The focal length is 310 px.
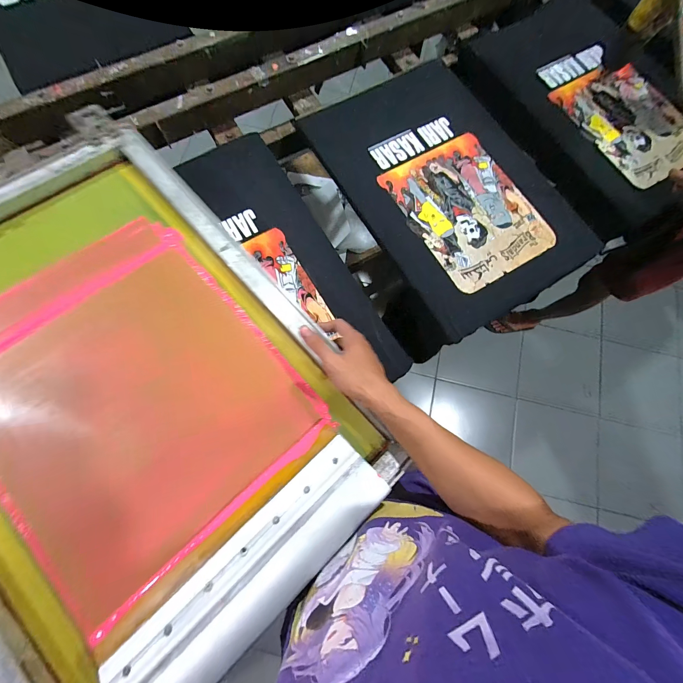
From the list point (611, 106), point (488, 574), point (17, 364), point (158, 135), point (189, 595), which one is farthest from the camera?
point (611, 106)

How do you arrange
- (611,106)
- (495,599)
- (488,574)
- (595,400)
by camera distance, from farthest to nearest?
(595,400) > (611,106) > (488,574) > (495,599)

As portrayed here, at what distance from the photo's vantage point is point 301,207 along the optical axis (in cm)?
62.6

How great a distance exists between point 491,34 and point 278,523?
1152mm

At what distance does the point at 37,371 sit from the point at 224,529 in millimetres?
348

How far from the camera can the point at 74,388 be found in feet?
1.463

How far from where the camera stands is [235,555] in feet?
1.180

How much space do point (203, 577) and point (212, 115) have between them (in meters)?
0.828

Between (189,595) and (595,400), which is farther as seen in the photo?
(595,400)

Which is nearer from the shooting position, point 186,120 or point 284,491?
point 284,491

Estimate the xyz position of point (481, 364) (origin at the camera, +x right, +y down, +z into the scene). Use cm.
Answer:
(71.5, 11.9, 156.8)

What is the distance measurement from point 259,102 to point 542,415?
1.628m

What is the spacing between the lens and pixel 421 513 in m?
0.382

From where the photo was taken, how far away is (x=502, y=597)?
0.646ft

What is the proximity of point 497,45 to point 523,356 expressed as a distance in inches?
47.42

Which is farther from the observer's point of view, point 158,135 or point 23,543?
point 158,135

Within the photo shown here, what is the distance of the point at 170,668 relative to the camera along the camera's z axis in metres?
0.310

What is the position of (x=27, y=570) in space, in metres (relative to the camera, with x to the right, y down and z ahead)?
(-0.367, 0.268, 0.360)

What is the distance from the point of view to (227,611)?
1.085 feet

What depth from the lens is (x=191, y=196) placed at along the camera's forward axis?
19.38 inches

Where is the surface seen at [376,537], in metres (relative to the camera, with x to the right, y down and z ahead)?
(0.038, 0.215, 0.338)

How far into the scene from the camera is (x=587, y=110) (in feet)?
2.293

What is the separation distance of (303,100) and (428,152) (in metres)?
0.307
